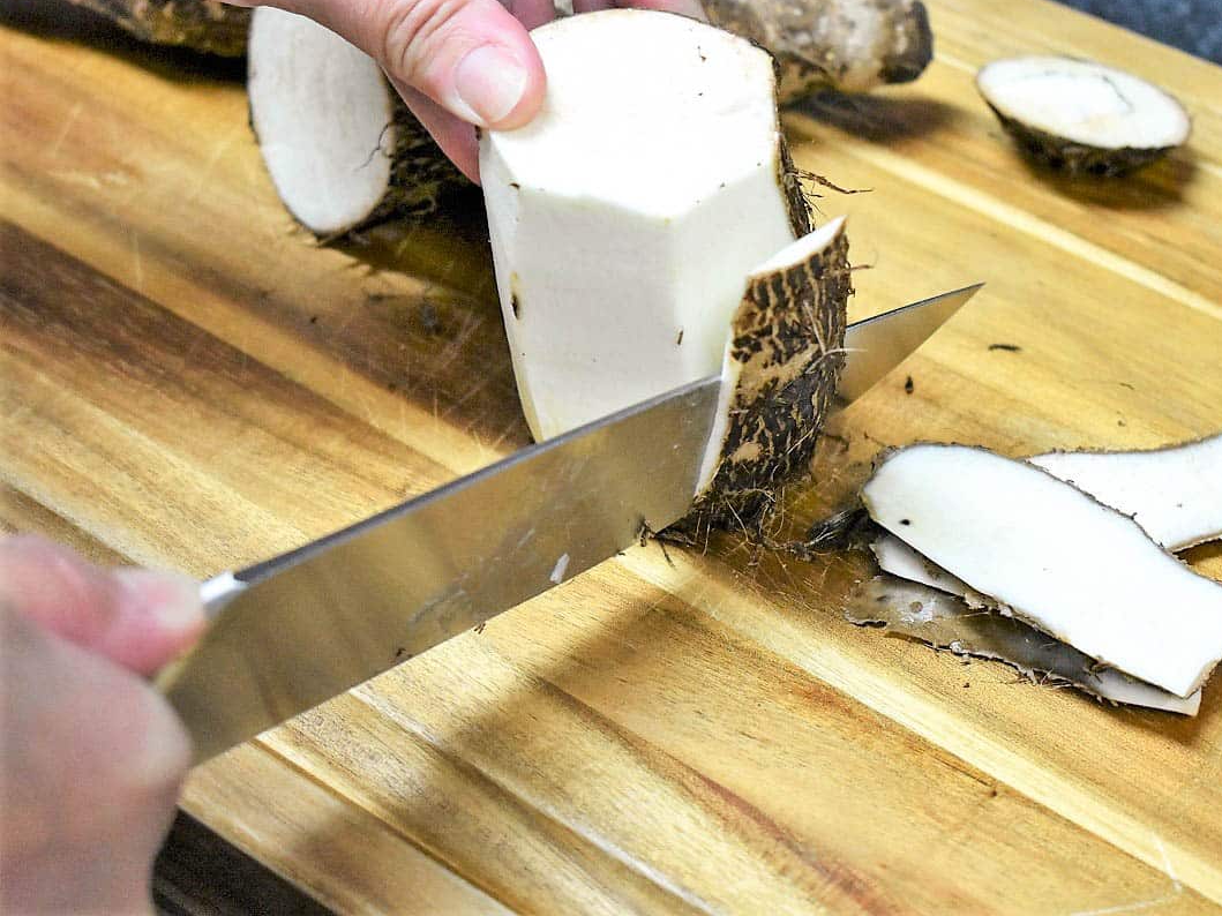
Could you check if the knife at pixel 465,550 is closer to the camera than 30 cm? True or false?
false
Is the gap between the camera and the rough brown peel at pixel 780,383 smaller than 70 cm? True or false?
true
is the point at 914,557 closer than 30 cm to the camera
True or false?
false
